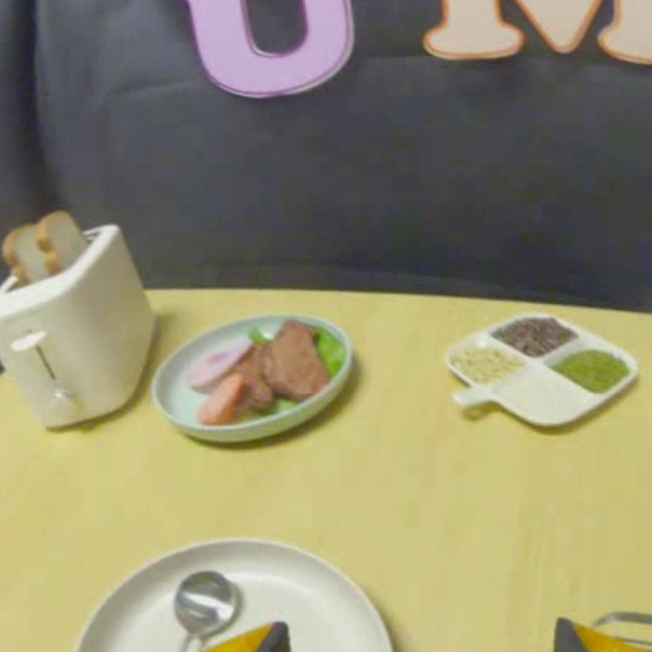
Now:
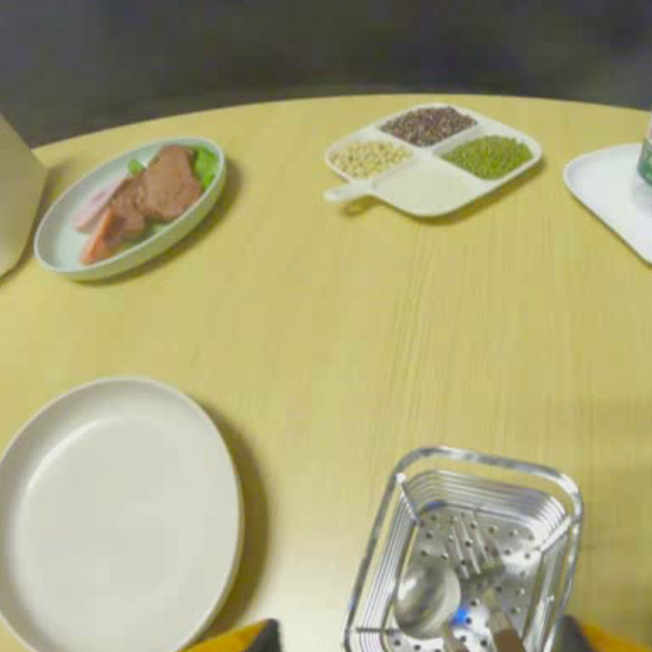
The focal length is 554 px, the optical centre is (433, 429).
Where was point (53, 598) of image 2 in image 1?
out of view
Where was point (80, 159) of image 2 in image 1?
[193, 314]
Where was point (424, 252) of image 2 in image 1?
[543, 459]
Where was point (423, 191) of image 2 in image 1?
[538, 400]
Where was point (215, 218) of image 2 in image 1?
[340, 404]
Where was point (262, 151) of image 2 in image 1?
[378, 342]
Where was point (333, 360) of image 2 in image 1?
[466, 552]
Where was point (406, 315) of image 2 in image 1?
[532, 515]
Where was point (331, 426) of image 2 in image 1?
[466, 612]
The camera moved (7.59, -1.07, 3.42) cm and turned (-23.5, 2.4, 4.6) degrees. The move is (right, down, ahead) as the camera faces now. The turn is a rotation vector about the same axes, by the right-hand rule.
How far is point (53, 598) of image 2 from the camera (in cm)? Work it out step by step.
Match in image 1: out of view, so can't triangulate
Depth by eye ≈ 28.8 cm
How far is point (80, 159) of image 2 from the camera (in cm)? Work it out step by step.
Match in image 1: (193, 314)
Lens distortion: too large to triangulate
Depth by eye ≈ 55.6 cm
